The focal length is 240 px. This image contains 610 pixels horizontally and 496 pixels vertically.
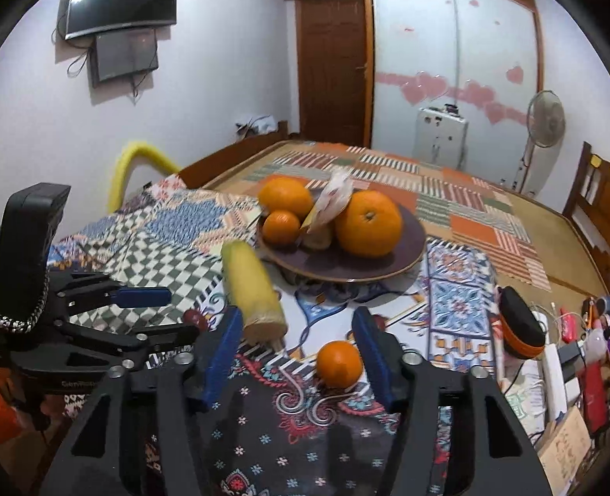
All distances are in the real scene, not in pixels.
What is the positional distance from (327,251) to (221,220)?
0.554ft

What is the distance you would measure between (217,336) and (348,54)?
111.20 inches

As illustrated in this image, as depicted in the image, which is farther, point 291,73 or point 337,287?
point 291,73

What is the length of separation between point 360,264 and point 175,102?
1.583 m

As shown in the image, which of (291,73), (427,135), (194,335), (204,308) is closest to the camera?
(194,335)

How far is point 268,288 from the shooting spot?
0.584 feet

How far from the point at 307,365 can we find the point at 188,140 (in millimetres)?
1665

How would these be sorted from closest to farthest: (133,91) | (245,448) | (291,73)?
(245,448) < (133,91) < (291,73)

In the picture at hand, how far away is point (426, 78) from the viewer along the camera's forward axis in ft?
4.558

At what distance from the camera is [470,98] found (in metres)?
1.300

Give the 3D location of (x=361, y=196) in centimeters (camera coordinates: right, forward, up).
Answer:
(5.3, 21.9, 4.9)

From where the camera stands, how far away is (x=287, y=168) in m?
0.993

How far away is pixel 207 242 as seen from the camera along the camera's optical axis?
288 mm

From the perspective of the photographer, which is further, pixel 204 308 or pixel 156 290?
pixel 204 308

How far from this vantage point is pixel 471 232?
2.051 ft

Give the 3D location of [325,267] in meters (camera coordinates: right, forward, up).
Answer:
(0.019, 0.229, -0.019)

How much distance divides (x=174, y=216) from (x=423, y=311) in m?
0.371

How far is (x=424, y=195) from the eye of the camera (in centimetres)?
80.0

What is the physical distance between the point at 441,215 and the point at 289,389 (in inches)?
29.23

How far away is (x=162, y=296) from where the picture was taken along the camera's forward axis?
18.2 cm

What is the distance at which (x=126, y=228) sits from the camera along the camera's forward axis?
13.84 inches

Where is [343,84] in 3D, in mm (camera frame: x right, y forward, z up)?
(437, 2161, 1772)
